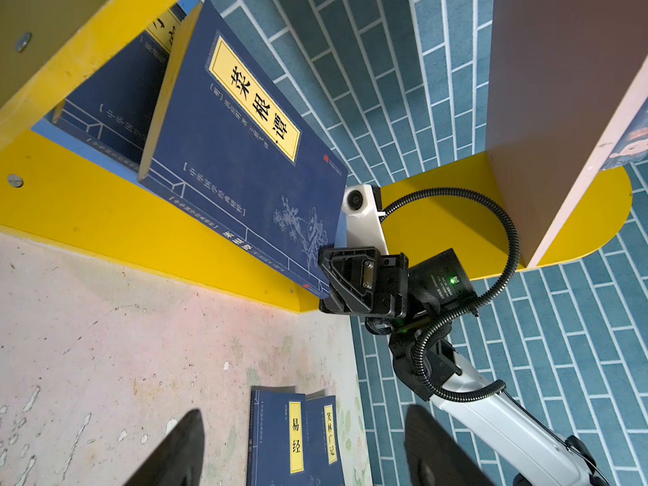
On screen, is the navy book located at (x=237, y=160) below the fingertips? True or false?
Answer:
False.
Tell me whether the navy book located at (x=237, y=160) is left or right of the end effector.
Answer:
Left.
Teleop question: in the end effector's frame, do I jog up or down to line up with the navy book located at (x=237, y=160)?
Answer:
Up.
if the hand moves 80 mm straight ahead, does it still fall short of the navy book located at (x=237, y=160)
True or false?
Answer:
True.
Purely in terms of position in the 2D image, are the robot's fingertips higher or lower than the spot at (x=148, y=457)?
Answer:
Higher.
